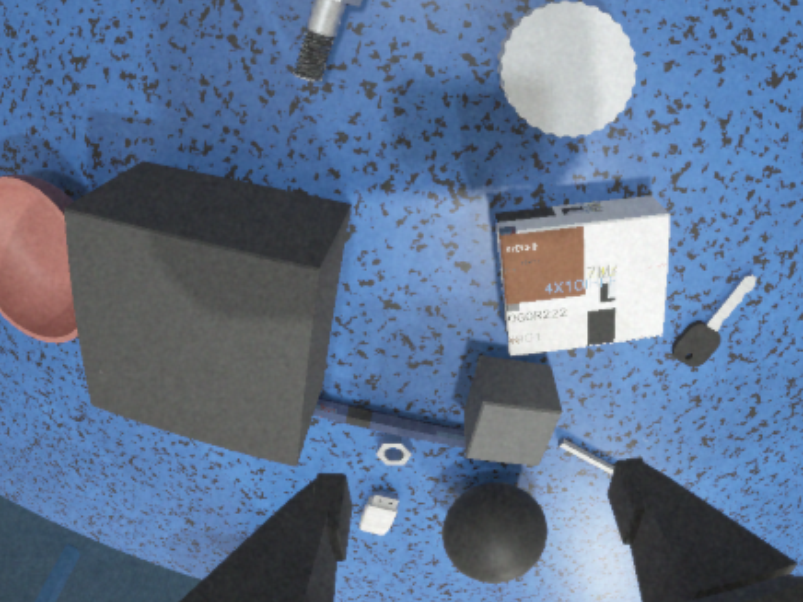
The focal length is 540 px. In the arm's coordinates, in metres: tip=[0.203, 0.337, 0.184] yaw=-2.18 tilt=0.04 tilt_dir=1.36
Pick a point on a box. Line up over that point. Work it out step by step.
Box: pixel (582, 273)
Spot straight below the gripper: (470, 272)
Gap right in the picture ≈ 0.043 m
Gap up in the picture ≈ 0.010 m
Picture right, in the arm's axes = (cos(yaw), sin(yaw)) = (cos(-2.18), sin(-2.18)) = (-0.572, -0.820)
Picture up, in the arm's axes = (-sin(yaw), cos(yaw)) = (0.820, -0.572)
Move = gap right · picture right + gap up · picture up = 0.043 · (-0.572, -0.820) + 0.010 · (0.820, -0.572) = (-0.016, -0.041) m
Goal = tip + move = (0.203, 0.337) + (-0.016, -0.041) = (0.187, 0.296) m
Length of the move = √((-0.016)² + (-0.041)²) = 0.044 m
Lined up before the move (within 0.02 m)? 0.044 ≥ 0.02, so no
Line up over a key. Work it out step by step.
Key: pixel (706, 334)
Spot straight below the gripper: (470, 272)
Gap right in the picture ≈ 0.115 m
Gap up in the picture ≈ -0.034 m
Picture right, in the arm's axes = (cos(yaw), sin(yaw)) = (cos(-2.18), sin(-2.18)) = (-0.572, -0.820)
Picture up, in the arm's axes = (-sin(yaw), cos(yaw)) = (0.820, -0.572)
Move = gap right · picture right + gap up · picture up = 0.115 · (-0.572, -0.820) + (-0.034) · (0.820, -0.572) = (-0.094, -0.075) m
Goal = tip + move = (0.203, 0.337) + (-0.094, -0.075) = (0.109, 0.262) m
Length of the move = √((-0.094)² + (-0.075)²) = 0.120 m
Lined up before the move (within 0.02 m)? 0.120 ≥ 0.02, so no
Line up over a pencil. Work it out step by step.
Pencil: pixel (389, 422)
Spot straight below the gripper: (470, 272)
Gap right in the picture ≈ -0.039 m
Gap up in the picture ≈ -0.077 m
Picture right, in the arm's axes = (cos(yaw), sin(yaw)) = (cos(-2.18), sin(-2.18)) = (-0.572, -0.820)
Picture up, in the arm's axes = (-sin(yaw), cos(yaw)) = (0.820, -0.572)
Move = gap right · picture right + gap up · picture up = -0.039 · (-0.572, -0.820) + (-0.077) · (0.820, -0.572) = (-0.041, 0.076) m
Goal = tip + move = (0.203, 0.337) + (-0.041, 0.076) = (0.162, 0.413) m
Length of the move = √((-0.041)² + 0.076²) = 0.086 m
Lined up before the move (within 0.02 m)? 0.086 ≥ 0.02, so no
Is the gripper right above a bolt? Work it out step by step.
Bolt: pixel (326, 15)
Spot straight below the gripper: (470, 272)
Gap right in the picture ≈ -0.048 m
Gap up in the picture ≈ 0.107 m
Picture right, in the arm's axes = (cos(yaw), sin(yaw)) = (cos(-2.18), sin(-2.18)) = (-0.572, -0.820)
Picture up, in the arm's axes = (-sin(yaw), cos(yaw)) = (0.820, -0.572)
Move = gap right · picture right + gap up · picture up = -0.048 · (-0.572, -0.820) + 0.107 · (0.820, -0.572) = (0.115, -0.022) m
Goal = tip + move = (0.203, 0.337) + (0.115, -0.022) = (0.318, 0.315) m
Length of the move = √(0.115² + (-0.022)²) = 0.117 m
Lined up (within 0.02 m)? 0.117 ≥ 0.02, so no
